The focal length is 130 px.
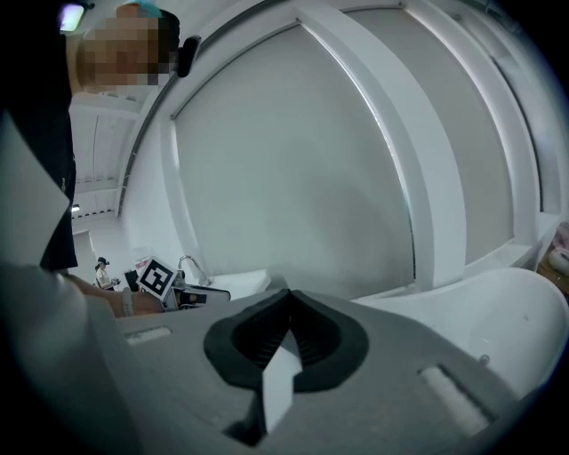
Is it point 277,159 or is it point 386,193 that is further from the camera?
point 277,159

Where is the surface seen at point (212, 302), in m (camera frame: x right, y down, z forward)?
(-0.157, 0.166, 0.238)

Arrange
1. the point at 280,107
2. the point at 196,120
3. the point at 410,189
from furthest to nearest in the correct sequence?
the point at 196,120
the point at 280,107
the point at 410,189

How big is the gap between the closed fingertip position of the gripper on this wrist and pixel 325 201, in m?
0.645

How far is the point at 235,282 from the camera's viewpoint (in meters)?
0.787

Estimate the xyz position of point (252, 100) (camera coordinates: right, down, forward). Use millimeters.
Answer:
(-246, -854, 723)

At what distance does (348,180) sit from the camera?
634mm

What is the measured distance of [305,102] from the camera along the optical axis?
620 mm

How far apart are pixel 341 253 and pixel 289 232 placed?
0.324m

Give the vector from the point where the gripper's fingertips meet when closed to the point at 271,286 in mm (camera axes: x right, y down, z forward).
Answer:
(-107, 399, 802)

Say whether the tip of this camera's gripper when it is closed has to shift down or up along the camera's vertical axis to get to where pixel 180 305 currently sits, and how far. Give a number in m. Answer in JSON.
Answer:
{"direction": "down", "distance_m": 0.110}

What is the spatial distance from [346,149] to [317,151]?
0.488 feet

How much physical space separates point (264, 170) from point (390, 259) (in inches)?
35.09

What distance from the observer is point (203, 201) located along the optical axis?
101.7 cm

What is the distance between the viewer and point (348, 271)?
28.00 inches

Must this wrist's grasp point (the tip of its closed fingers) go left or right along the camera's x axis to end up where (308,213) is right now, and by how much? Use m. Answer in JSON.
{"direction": "right", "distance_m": 0.120}

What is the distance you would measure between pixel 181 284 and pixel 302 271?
26.85 inches

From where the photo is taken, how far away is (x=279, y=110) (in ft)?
2.224

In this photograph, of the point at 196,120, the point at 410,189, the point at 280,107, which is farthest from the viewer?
the point at 196,120

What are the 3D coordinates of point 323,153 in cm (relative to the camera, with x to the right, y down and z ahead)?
(18.8, -37.3, 65.0)

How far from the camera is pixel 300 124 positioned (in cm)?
65.7

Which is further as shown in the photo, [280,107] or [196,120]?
[196,120]

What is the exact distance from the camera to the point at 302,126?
656 millimetres

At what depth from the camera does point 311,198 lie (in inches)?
28.12

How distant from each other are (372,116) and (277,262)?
3.331 feet

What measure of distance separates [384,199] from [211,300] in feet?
2.594

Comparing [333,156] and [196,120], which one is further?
[196,120]
